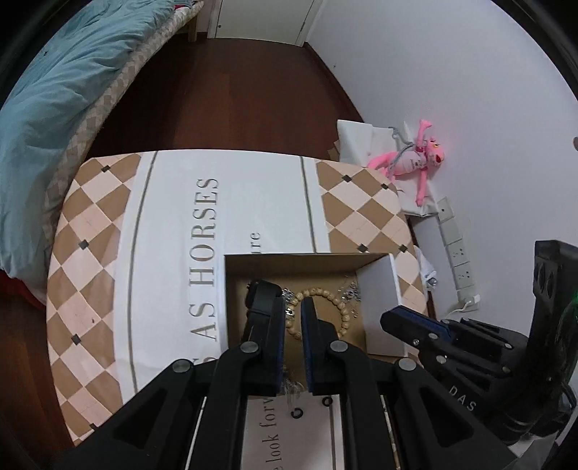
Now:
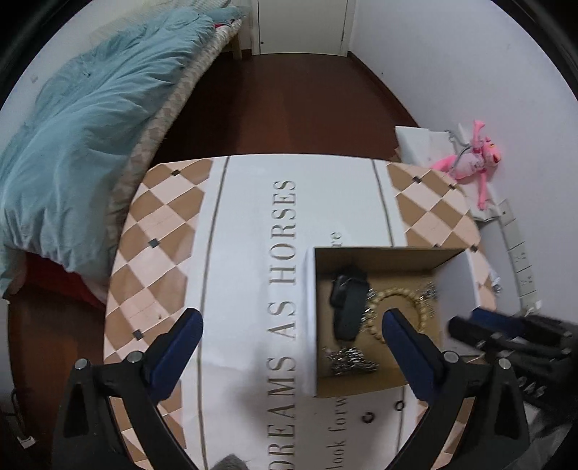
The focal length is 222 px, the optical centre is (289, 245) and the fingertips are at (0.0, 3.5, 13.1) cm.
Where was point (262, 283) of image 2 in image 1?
[183, 284]
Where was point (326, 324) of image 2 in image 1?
[243, 326]
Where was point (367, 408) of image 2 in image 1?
[294, 404]
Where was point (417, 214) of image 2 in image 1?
[343, 214]
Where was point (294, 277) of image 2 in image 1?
[213, 278]
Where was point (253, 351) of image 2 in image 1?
[178, 352]
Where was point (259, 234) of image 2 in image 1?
[181, 234]
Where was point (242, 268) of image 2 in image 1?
[164, 270]
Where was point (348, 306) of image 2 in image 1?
[256, 309]
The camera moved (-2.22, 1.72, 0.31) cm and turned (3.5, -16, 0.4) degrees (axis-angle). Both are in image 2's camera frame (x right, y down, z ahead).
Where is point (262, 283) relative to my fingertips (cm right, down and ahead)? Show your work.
In image 1: (183, 284)
Lens distortion: too large to triangulate
Estimated depth ≈ 23.9 cm
Right of the camera = (x − centre x) × depth / focal length = (262 − 289) × 23.9 / 222 = -2.9 cm
Down from the camera = (y − centre y) × depth / focal length = (283 − 245) × 23.9 / 222 = 4.1 cm
From the fingertips = (right, down, depth) − fingertips = (-2.9, 4.1, 23.9) − (0.0, 3.5, 13.1) = (-2.9, 0.6, 10.8) cm
Is that point where the fingertips would close? no
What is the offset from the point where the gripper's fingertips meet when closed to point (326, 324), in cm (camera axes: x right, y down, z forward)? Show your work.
In image 1: (243, 326)
Lens distortion: too large to triangulate
Estimated depth ≈ 22.1 cm
Right of the camera ≈ 3.9 cm
Down from the camera ≈ 8.3 cm
From the fingertips = (right, down, depth) − fingertips = (3.9, 8.3, 22.1) − (0.0, 3.5, 13.1) = (3.9, 4.8, 9.0) cm
Is that point where the fingertips would close? no
